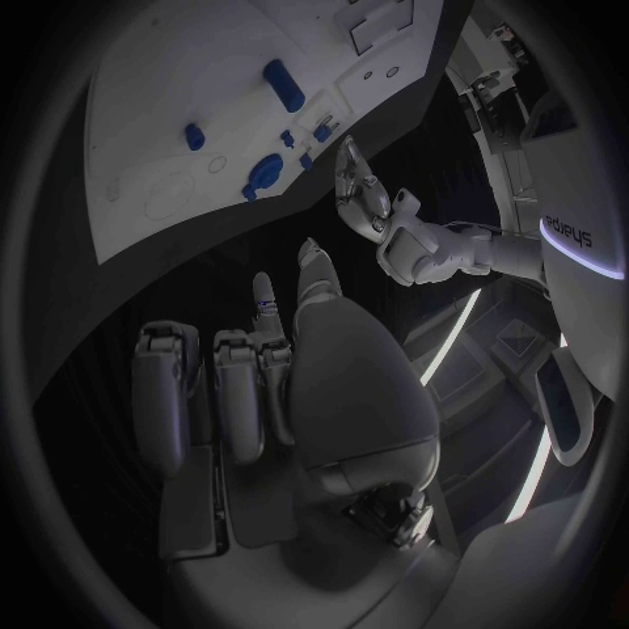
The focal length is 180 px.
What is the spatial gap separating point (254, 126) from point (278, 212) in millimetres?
418

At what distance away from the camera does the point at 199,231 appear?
0.27m

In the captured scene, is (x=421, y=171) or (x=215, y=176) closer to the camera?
(x=215, y=176)

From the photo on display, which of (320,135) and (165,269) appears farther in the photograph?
(165,269)

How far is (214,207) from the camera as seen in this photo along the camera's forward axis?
0.780 feet

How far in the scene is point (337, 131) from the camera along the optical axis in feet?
0.86

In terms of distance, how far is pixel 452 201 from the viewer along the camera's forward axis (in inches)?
36.94

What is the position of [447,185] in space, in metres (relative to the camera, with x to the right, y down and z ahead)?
(1.001, -0.751, 0.923)

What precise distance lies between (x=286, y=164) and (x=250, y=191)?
0.09 m

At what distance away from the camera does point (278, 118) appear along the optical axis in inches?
6.20

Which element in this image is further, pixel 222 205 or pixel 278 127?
pixel 222 205

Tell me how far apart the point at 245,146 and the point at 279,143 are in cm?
6.8

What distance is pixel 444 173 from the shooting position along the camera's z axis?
0.90 m

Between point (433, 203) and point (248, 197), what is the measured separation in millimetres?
1367

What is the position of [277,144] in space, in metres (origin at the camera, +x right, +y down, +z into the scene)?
(-0.048, -0.195, 0.207)

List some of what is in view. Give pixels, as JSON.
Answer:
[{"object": "board", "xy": [157, 222]}]

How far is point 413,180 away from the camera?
1.02m

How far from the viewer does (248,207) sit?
0.35m
